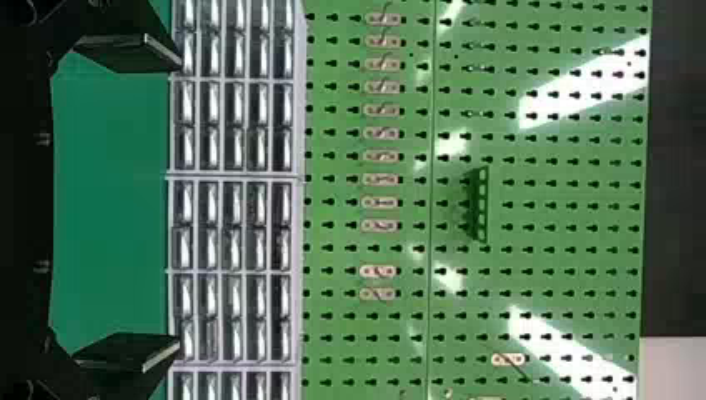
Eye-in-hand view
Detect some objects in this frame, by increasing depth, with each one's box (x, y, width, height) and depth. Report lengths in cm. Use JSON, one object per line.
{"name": "shiny metal part", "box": [223, 228, 18, 44], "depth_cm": 61.5}
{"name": "shiny metal part", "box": [253, 230, 13, 42], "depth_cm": 61.6}
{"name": "shiny metal part", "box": [225, 277, 18, 43], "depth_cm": 62.0}
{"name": "shiny metal part", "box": [275, 230, 16, 42], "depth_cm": 62.4}
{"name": "beige oval link plate", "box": [366, 12, 35, 15], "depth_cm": 78.2}
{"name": "beige oval link plate", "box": [366, 35, 35, 13], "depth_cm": 78.2}
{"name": "green perforated pegboard", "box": [303, 0, 348, 400], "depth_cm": 78.2}
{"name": "beige oval link plate", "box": [365, 58, 36, 14], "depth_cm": 78.3}
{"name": "beige oval link plate", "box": [365, 80, 36, 15], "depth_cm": 78.4}
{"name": "beige oval link plate", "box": [363, 173, 37, 14], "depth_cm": 78.5}
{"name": "beige oval link plate", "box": [361, 197, 37, 13], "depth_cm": 78.5}
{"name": "beige oval link plate", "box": [360, 265, 36, 13], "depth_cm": 78.5}
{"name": "beige oval link plate", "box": [363, 127, 37, 13], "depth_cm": 78.6}
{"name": "beige oval link plate", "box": [363, 150, 38, 13], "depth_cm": 78.6}
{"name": "beige oval link plate", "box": [361, 220, 39, 13], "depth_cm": 78.6}
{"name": "beige oval link plate", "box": [365, 103, 36, 14], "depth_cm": 78.6}
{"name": "beige oval link plate", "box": [360, 288, 36, 14], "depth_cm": 78.7}
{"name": "beige oval link plate", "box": [491, 353, 35, 14], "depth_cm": 80.3}

